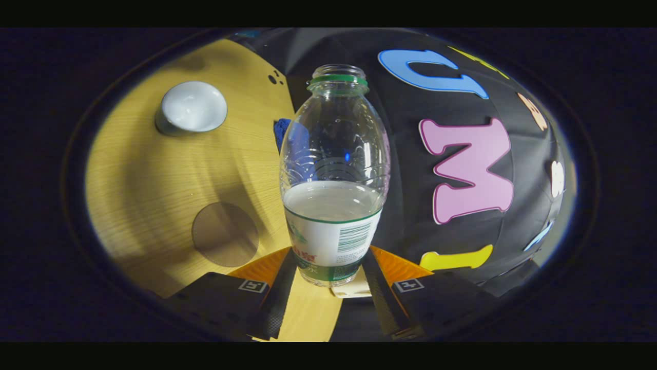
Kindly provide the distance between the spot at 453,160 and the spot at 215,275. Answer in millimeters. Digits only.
659
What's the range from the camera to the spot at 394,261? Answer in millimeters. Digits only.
113
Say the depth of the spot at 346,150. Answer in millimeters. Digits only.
77
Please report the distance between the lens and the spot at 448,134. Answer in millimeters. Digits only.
426
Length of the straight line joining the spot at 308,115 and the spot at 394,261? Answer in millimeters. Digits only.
124
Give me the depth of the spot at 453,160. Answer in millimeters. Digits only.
439
